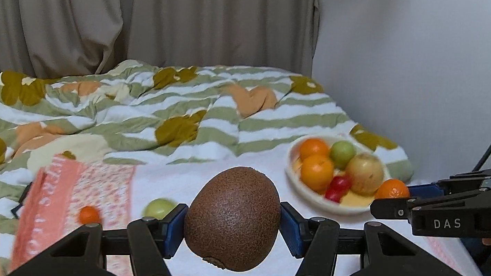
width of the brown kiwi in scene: 2 inches
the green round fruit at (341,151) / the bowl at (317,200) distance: 5 inches
